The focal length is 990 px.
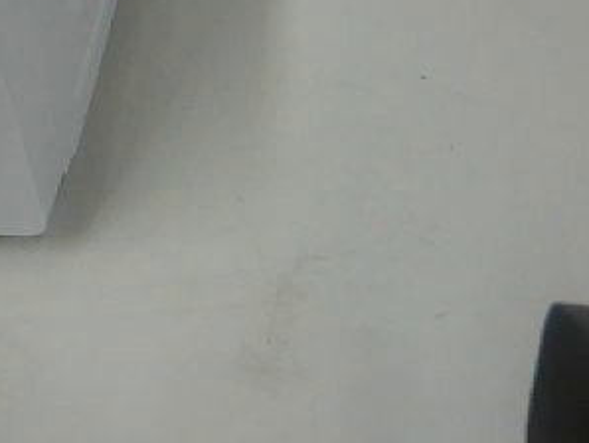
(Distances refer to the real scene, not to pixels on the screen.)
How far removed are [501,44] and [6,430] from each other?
0.906 feet

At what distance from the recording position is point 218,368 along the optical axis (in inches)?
13.84

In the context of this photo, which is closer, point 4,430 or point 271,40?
point 4,430

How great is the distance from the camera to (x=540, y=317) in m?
0.369

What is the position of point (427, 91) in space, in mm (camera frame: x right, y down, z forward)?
(60, -58, 440)

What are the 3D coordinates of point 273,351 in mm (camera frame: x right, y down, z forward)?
(-8, 46, 357)

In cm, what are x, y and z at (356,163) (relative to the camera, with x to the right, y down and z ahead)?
(2.6, -2.4, 41.3)

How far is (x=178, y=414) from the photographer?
341 mm

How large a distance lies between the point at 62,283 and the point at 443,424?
14.7cm

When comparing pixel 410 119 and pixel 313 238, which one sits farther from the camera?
pixel 410 119

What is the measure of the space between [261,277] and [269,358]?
0.035m

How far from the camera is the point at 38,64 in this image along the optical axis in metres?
0.336

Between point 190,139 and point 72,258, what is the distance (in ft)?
0.247

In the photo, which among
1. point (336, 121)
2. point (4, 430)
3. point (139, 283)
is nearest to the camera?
point (4, 430)

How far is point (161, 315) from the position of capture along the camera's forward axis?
0.365 metres

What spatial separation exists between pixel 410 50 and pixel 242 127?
9.2 centimetres

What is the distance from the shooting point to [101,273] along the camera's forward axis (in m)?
0.376

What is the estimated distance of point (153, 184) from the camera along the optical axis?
404mm

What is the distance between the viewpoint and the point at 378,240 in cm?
38.9

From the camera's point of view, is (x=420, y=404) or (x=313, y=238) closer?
(x=420, y=404)

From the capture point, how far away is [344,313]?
1.205 ft

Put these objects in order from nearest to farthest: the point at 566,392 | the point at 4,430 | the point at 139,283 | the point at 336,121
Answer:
the point at 566,392, the point at 4,430, the point at 139,283, the point at 336,121

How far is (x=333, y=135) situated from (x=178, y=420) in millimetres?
144
